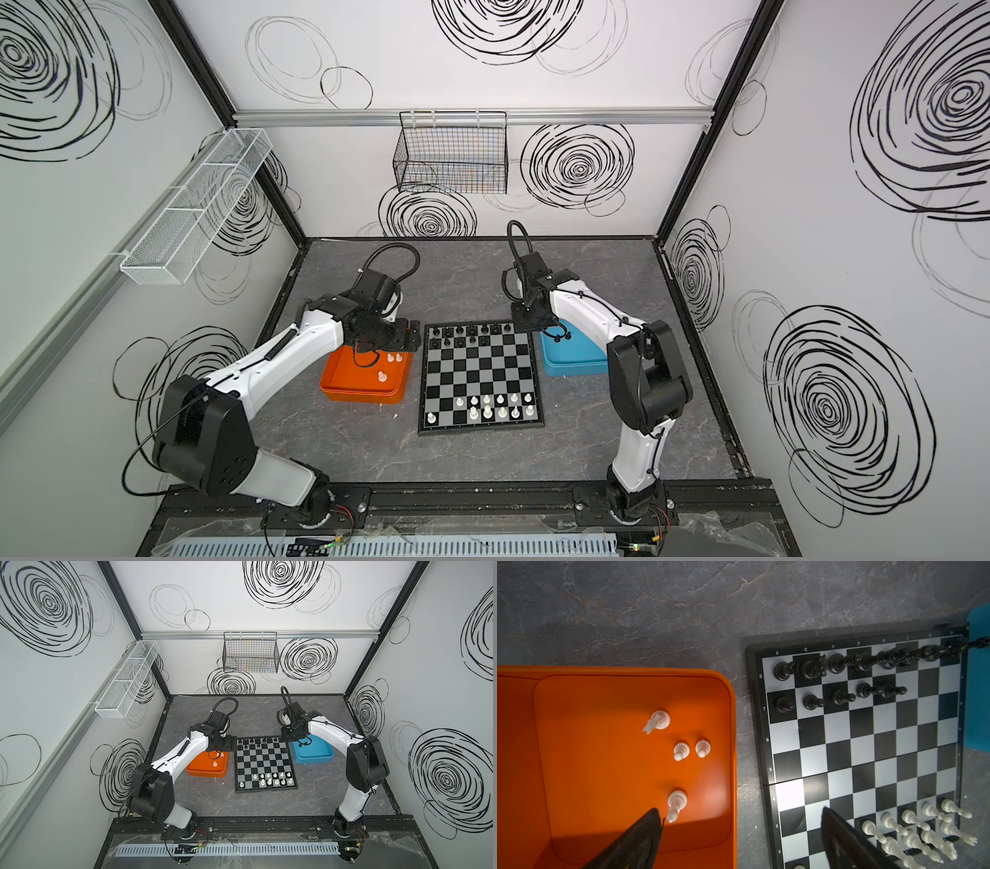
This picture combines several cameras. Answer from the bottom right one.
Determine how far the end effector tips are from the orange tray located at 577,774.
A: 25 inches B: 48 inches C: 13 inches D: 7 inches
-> D: 7 inches
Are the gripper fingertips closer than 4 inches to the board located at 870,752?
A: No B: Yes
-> A: No
